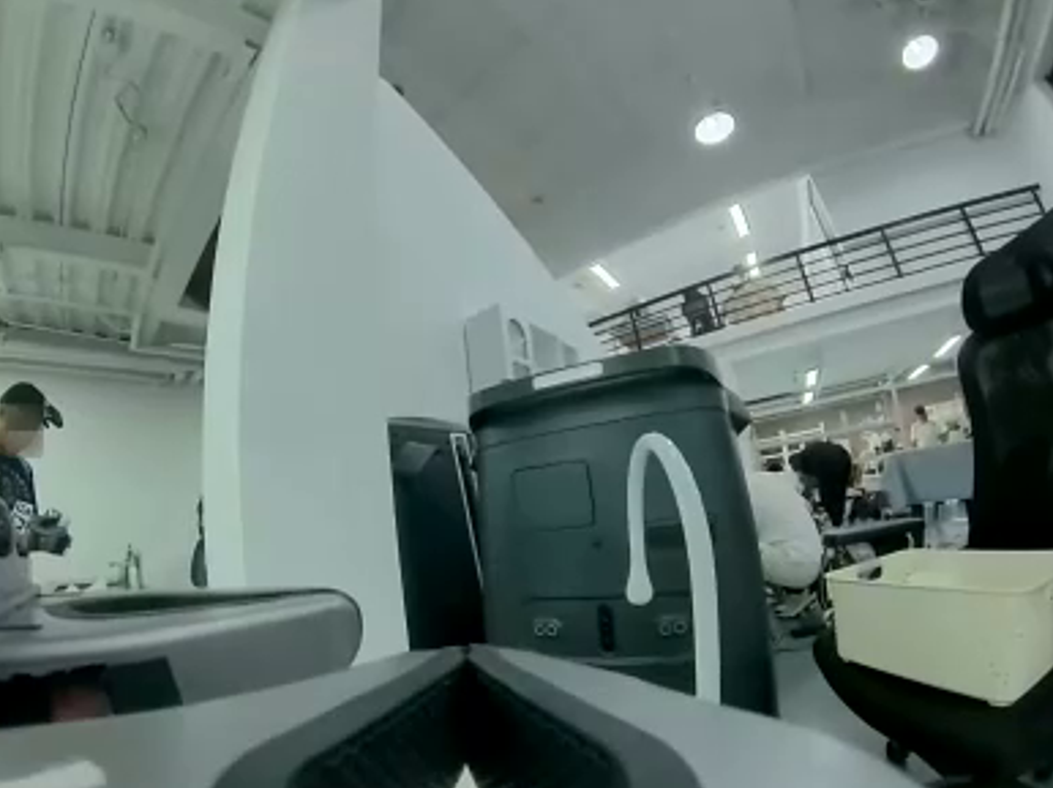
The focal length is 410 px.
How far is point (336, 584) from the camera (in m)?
0.522
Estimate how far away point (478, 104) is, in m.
3.708
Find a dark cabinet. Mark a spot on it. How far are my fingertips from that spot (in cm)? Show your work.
Where the fingertips would meet: at (459, 640), depth ≈ 10.7 cm
Dark cabinet: at (612, 492), depth ≈ 69.3 cm
Forward = object depth - fingertip depth = 69.3 - 10.7 = 58.6 cm
Right of the fingertips ≈ 22.8 cm
Down from the fingertips ≈ 2.5 cm
Straight-line distance = √(forward² + right² + down²) = √(58.6² + 22.8² + 2.5²) = 62.9 cm
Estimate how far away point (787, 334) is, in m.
4.245
